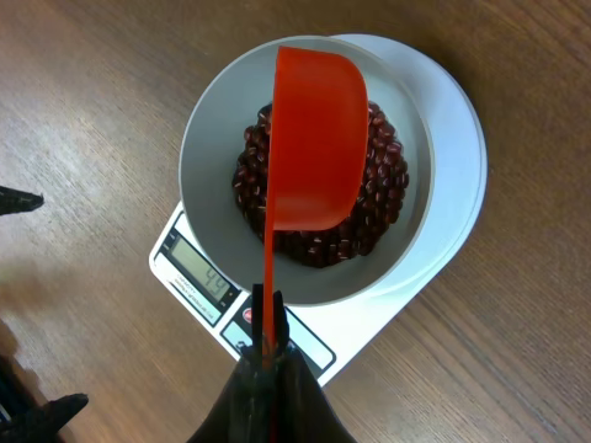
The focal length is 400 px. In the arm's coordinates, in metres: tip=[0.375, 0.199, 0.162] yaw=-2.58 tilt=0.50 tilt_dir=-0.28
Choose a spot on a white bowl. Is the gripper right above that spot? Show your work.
White bowl: at (239, 92)
Where the gripper would land: (347, 286)
Offset right in the image ≈ -0.058 m
Offset up in the image ≈ 0.092 m
Image right, in the arm's axes = (cos(yaw), sin(yaw)) = (cos(-2.58), sin(-2.58)) = (-0.846, -0.533)
Image up, in the arm's axes = (-sin(yaw), cos(yaw)) = (0.533, -0.846)
Move = offset right × image right + offset up × image up = -0.058 × (-0.846, -0.533) + 0.092 × (0.533, -0.846) = (0.098, -0.047) m
Target = tip + move = (0.375, 0.199) + (0.098, -0.047) = (0.473, 0.152) m
Distance to move = √(0.098² + (-0.047)²) = 0.109 m
Lined up (within 0.02 m)? 0.109 ≥ 0.02, so no
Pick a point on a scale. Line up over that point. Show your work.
Scale: at (335, 327)
Where the gripper would land: (347, 286)
Offset right in the image ≈ -0.018 m
Offset up in the image ≈ -0.040 m
Image right, in the arm's axes = (cos(yaw), sin(yaw)) = (cos(-2.58), sin(-2.58)) = (-0.846, -0.533)
Image up, in the arm's axes = (-sin(yaw), cos(yaw)) = (0.533, -0.846)
Move = offset right × image right + offset up × image up = -0.018 × (-0.846, -0.533) + (-0.040) × (0.533, -0.846) = (-0.006, 0.043) m
Target = tip + move = (0.375, 0.199) + (-0.006, 0.043) = (0.369, 0.242) m
Distance to move = √((-0.006)² + 0.043²) = 0.043 m
Lined up before moving (within 0.02 m)? 0.043 ≥ 0.02, so no
